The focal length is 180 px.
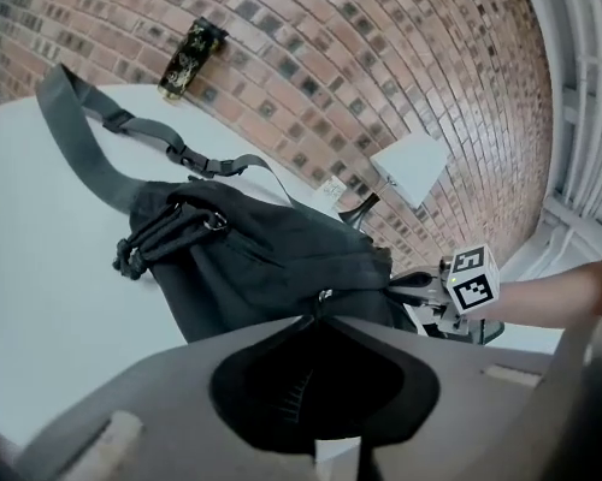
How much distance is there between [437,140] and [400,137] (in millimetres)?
186

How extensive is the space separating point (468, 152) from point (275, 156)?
0.851m

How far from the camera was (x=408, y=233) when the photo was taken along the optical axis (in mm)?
848

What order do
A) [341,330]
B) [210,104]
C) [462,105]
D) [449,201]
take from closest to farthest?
[341,330]
[210,104]
[462,105]
[449,201]

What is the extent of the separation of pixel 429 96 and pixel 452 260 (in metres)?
0.580

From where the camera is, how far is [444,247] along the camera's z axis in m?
1.003

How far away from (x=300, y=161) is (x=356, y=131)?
20.5 centimetres

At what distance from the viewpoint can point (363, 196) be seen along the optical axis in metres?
0.661

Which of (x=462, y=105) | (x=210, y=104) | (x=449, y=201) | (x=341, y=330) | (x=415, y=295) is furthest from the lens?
(x=449, y=201)

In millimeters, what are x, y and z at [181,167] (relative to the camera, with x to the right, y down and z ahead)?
(-149, -88, 194)

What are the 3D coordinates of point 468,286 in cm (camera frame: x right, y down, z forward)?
(23.9, 7.0, 19.8)

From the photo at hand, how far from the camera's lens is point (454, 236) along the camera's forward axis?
951mm

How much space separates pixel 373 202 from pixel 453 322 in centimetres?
41.3

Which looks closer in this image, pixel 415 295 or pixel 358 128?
pixel 415 295

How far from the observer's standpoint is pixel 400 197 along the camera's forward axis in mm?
692

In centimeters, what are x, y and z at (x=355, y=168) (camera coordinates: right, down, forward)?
(18.8, -24.8, 58.3)

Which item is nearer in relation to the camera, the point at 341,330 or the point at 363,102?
the point at 341,330

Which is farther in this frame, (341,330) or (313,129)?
(313,129)

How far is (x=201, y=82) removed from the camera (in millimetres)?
350

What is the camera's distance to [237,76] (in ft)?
1.176

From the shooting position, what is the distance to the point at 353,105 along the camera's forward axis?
0.444 metres

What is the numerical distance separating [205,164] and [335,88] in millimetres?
438

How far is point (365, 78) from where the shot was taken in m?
0.393
